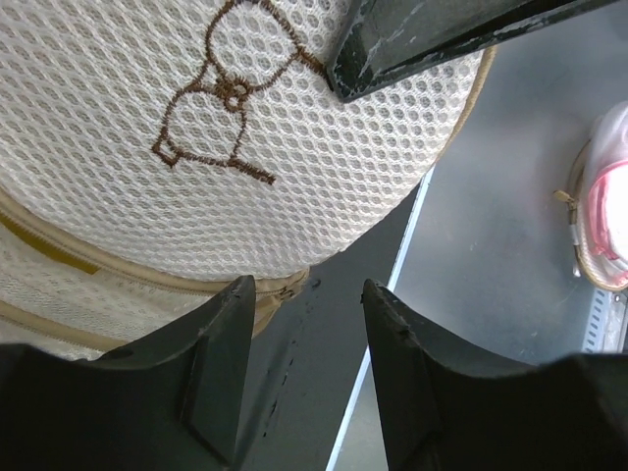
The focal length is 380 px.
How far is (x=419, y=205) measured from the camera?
0.314 metres

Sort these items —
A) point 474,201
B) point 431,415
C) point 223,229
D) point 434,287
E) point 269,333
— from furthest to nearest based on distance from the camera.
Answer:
point 474,201 > point 434,287 > point 269,333 > point 223,229 > point 431,415

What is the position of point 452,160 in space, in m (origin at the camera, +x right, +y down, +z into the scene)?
(0.122, -0.070, 0.338)

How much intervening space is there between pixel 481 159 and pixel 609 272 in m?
0.237

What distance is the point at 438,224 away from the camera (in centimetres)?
32.7

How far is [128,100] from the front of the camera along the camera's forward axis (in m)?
0.092

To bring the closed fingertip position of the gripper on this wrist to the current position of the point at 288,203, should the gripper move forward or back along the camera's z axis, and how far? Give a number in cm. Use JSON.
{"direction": "back", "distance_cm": 3.4}

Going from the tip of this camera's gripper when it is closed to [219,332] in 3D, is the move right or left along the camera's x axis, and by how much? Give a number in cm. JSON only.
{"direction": "left", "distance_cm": 2.2}

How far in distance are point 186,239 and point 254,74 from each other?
0.055 m

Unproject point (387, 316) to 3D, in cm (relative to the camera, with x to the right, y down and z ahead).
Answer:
(2.0, 2.2, 10.8)

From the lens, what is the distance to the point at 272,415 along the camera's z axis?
243mm

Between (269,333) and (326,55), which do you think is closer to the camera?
(326,55)

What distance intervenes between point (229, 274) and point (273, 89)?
2.60 inches

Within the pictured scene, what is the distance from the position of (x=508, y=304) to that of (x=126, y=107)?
391mm

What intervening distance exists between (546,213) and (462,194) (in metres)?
0.144

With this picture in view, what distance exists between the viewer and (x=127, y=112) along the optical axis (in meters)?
0.093

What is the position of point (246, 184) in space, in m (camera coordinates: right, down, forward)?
(-0.020, -0.015, 0.109)

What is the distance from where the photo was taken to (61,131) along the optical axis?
9.5cm

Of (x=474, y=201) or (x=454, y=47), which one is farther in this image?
(x=474, y=201)

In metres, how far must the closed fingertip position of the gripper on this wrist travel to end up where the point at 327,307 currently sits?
0.119

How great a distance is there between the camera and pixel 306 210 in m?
0.118

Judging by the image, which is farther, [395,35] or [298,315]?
[298,315]

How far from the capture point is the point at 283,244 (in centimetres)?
12.7

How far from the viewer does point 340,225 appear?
0.401 ft

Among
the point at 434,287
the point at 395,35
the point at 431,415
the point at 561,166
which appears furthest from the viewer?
the point at 561,166

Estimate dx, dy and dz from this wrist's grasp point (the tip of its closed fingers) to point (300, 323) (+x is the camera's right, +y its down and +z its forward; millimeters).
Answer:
(-8, 36, 104)

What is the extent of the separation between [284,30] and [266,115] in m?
0.020
